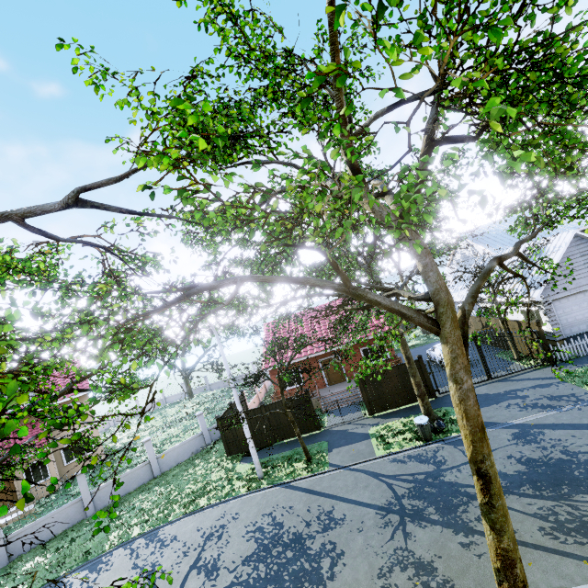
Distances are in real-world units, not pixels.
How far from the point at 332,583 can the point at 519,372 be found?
49.9ft

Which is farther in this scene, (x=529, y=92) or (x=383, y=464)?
(x=383, y=464)

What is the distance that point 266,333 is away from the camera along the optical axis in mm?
27141

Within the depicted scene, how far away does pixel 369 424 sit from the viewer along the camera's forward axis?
16.7 m

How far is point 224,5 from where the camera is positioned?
5258 millimetres

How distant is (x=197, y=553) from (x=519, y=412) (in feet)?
48.2

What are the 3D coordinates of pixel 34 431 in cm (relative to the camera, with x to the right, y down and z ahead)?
(-2035, 1077, 2305)

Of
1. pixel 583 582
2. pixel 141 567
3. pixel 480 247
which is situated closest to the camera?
pixel 583 582

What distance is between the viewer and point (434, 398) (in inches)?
680

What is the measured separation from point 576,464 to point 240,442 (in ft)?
51.7

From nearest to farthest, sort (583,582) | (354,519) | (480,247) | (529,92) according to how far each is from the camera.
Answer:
(529,92) < (583,582) < (354,519) < (480,247)

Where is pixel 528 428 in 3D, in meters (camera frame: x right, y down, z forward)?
(9.61, 5.51, 12.04)

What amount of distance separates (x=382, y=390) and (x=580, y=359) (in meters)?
10.7

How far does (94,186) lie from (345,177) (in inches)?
202

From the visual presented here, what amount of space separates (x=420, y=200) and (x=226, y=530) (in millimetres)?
14456

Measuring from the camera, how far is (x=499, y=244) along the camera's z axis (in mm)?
26938

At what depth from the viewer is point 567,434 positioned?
1101cm

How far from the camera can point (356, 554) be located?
8.88 meters

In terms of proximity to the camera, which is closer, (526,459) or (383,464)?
(526,459)

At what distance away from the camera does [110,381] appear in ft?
16.7

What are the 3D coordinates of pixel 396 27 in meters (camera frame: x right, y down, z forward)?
(1.74, -4.55, 5.01)

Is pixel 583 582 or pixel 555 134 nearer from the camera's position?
pixel 555 134

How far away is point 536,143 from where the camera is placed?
5.08 meters
